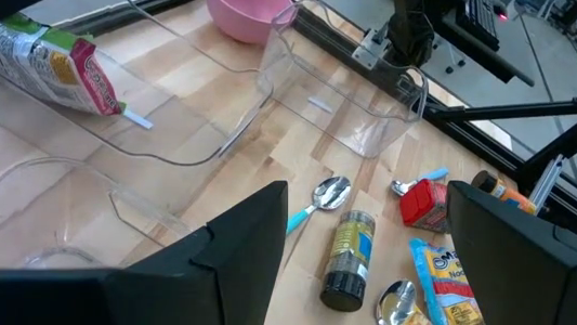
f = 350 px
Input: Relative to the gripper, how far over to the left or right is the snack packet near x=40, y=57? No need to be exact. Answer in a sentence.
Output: The lateral move that lines the hand up with the snack packet near x=40, y=57 is 10in to the left.
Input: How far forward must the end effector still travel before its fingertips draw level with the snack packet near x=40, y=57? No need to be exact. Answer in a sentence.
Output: The approach depth from the fingertips to the snack packet near x=40, y=57 is about 8in.
